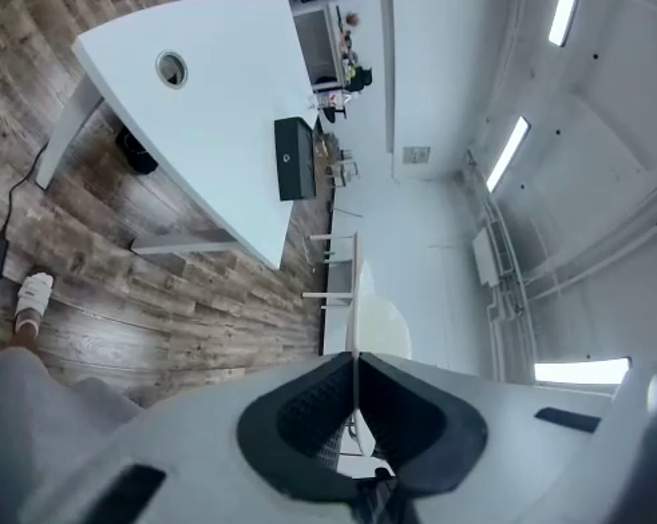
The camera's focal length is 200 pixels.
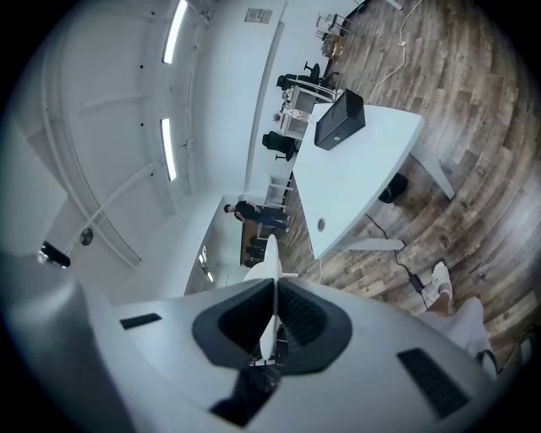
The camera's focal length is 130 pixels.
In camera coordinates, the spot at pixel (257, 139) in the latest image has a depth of 308 cm.
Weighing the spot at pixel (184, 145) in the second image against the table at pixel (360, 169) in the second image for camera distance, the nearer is the table at pixel (360, 169) in the second image.
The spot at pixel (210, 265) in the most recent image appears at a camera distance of 489 cm.
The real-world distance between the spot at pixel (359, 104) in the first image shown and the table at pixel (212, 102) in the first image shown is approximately 351 cm.
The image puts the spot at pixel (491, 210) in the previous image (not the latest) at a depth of 269 cm.
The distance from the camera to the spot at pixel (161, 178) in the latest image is 226 cm.
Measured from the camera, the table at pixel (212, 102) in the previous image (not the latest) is 28 cm away.
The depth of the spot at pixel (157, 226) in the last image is 253 cm.
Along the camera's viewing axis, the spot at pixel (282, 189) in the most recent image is 409 cm out.
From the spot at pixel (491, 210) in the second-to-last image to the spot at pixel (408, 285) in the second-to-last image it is 194 cm.
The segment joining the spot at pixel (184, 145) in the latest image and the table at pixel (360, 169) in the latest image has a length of 359 cm.
